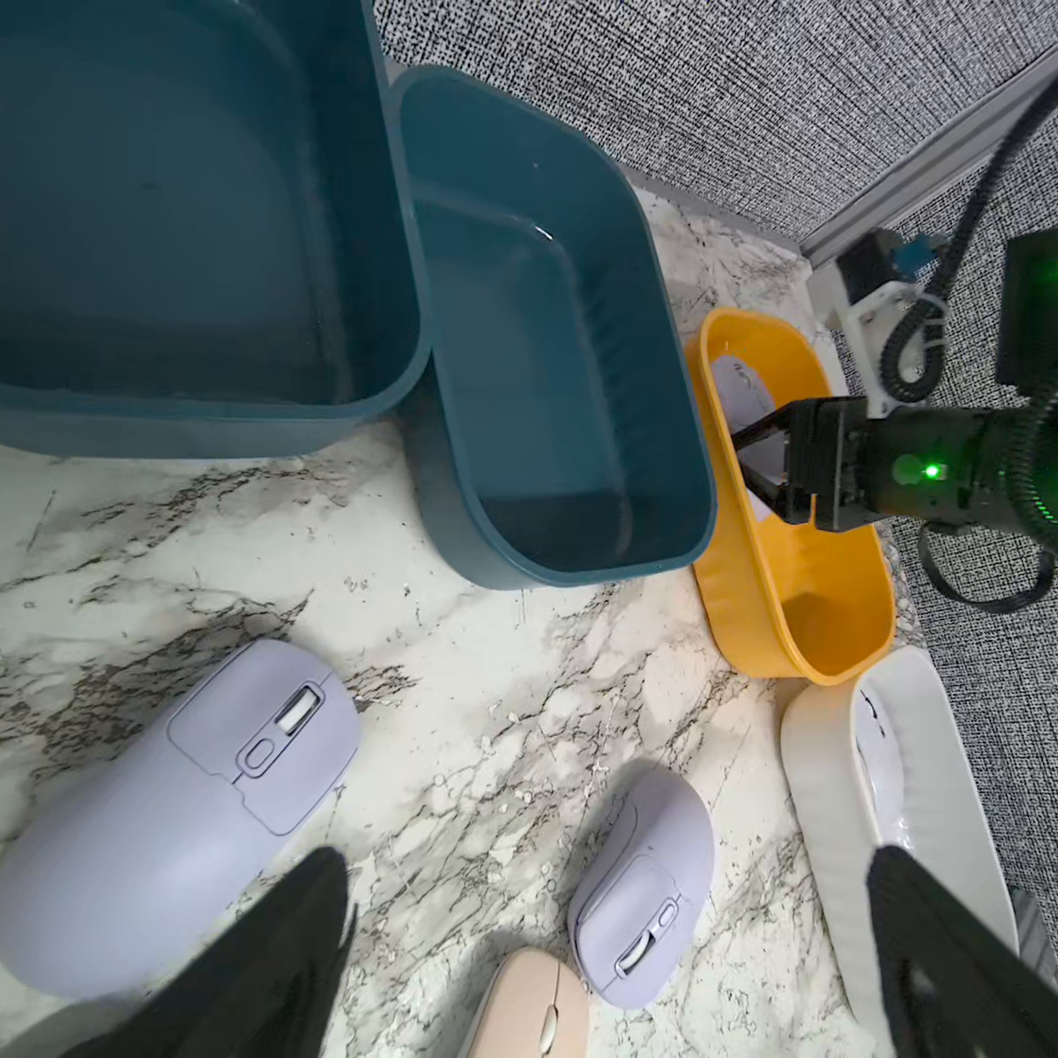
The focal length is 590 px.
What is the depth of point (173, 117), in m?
0.249
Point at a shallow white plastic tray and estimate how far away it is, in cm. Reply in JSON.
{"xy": [887, 714], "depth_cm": 47.0}
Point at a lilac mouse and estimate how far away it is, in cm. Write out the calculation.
Pixel: (640, 894)
Edges: (593, 863), (697, 917)
Span in the image = √((697 − 593)² + (917 − 863)²) = 117 px
Real span ≈ 5.6 cm
Depth = focal length × real span ÷ span in the image = 590 × 5.6 ÷ 117 = 28.2 cm
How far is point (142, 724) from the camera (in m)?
0.199
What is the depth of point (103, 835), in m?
0.166
